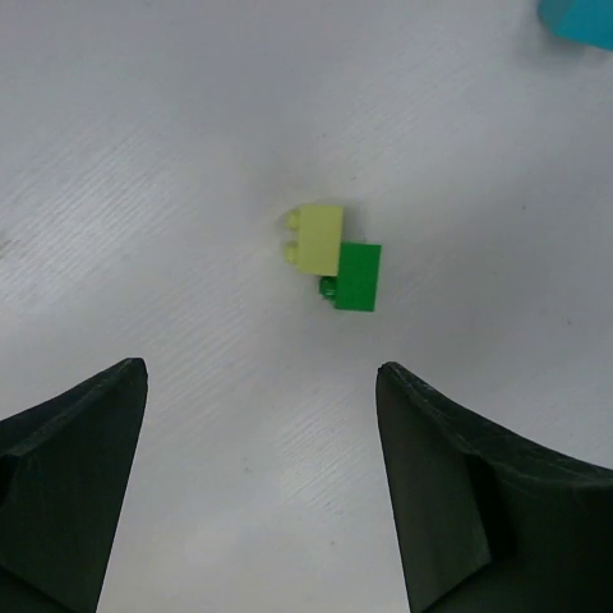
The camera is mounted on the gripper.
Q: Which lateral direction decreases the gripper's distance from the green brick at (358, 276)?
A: right
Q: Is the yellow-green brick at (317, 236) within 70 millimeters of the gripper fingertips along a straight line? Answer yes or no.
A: No
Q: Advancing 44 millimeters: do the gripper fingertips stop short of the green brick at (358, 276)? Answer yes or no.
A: Yes
